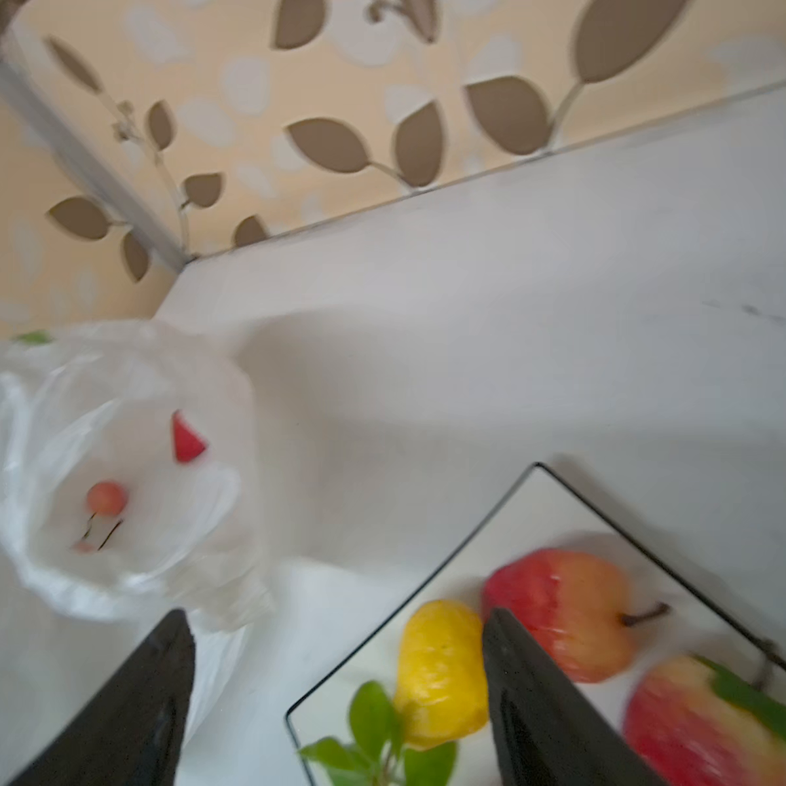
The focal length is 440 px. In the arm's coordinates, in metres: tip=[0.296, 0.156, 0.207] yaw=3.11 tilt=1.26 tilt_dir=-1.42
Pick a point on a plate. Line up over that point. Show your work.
Plate: at (542, 514)
Spot straight below the gripper: (527, 736)
Gap right in the picture ≈ 0.041 m
Gap up in the picture ≈ 0.093 m
Picture right, in the arm's axes = (cos(yaw), sin(yaw)) = (cos(3.11), sin(3.11)) = (-1.000, 0.032)
Picture up, in the arm's axes = (-sin(yaw), cos(yaw)) = (-0.032, -1.000)
Move = gap right × picture right + gap up × picture up = 0.041 × (-1.000, 0.032) + 0.093 × (-0.032, -1.000) = (-0.044, -0.092) m
New position = tip + move = (0.296, 0.156) + (-0.044, -0.092) = (0.252, 0.064) m
Length of the move = √((-0.044)² + (-0.092)²) = 0.102 m
Lined up to begin with (within 0.02 m)? 0.102 ≥ 0.02, so no
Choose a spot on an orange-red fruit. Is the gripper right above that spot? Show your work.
Orange-red fruit: at (704, 743)
Spot straight below the gripper: (527, 736)
Gap right in the picture ≈ 0.068 m
Gap up in the picture ≈ -0.011 m
Picture right, in the arm's axes = (cos(yaw), sin(yaw)) = (cos(3.11), sin(3.11)) = (-1.000, 0.032)
Picture up, in the arm's axes = (-sin(yaw), cos(yaw)) = (-0.032, -1.000)
Move = gap right × picture right + gap up × picture up = 0.068 × (-1.000, 0.032) + (-0.011) × (-0.032, -1.000) = (-0.068, 0.013) m
New position = tip + move = (0.296, 0.156) + (-0.068, 0.013) = (0.228, 0.169) m
Length of the move = √((-0.068)² + 0.013²) = 0.069 m
Lined up (within 0.02 m)? 0.069 ≥ 0.02, so no
